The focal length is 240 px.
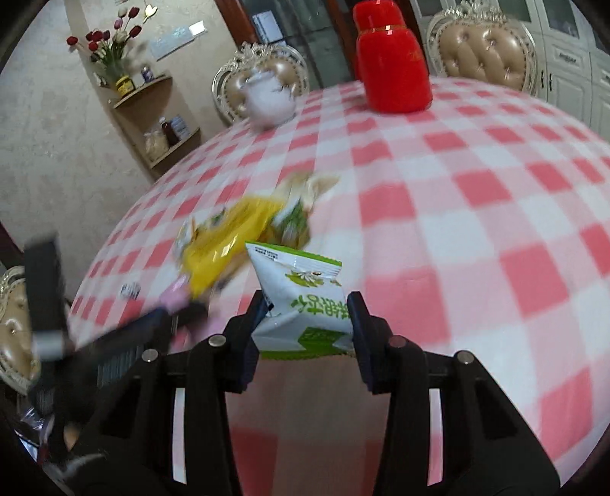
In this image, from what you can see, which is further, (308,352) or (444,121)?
(444,121)

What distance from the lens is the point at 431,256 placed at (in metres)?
0.170

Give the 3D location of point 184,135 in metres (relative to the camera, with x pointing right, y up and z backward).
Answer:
(-0.649, 0.550, -1.032)

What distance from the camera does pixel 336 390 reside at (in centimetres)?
12.7

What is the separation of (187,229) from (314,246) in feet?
0.541

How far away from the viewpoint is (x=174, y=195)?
0.496 m

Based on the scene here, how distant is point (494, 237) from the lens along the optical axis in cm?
15.3

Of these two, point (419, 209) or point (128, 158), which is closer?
point (419, 209)

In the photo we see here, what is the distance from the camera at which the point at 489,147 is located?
0.764ft

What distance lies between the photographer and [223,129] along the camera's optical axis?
4.035 ft

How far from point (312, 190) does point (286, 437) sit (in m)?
0.227

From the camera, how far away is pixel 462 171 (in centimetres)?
22.2

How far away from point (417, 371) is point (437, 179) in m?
0.226

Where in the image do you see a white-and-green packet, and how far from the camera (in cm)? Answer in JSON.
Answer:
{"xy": [305, 301], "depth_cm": 9.8}

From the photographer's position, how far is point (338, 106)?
1.739 ft

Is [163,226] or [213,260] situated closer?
[213,260]

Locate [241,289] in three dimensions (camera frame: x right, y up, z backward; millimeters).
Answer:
(-64, -48, -218)

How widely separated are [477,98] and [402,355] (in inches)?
23.34
